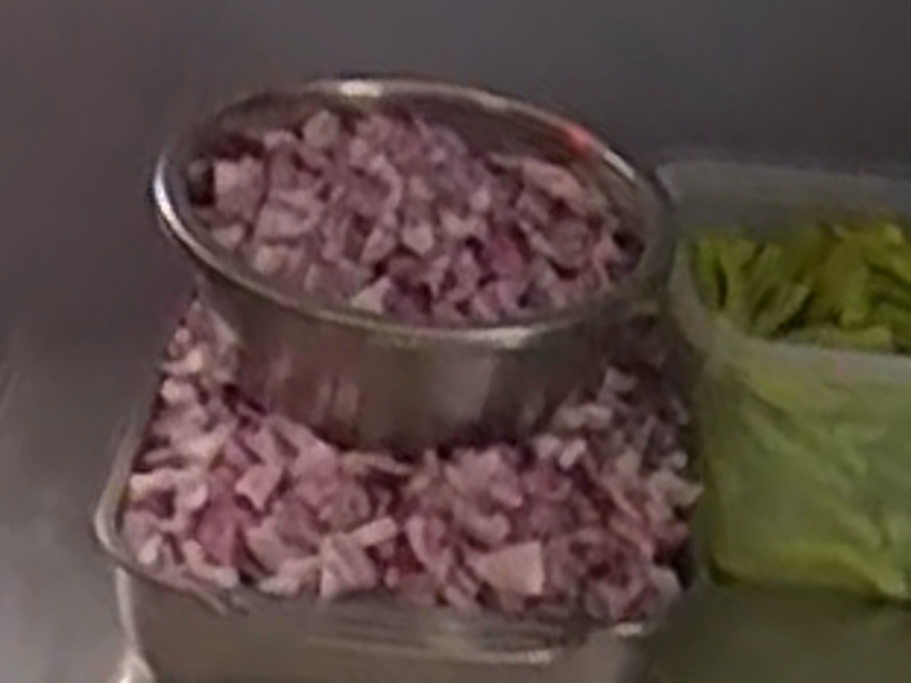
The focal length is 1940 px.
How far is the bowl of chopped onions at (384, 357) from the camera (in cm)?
98.2
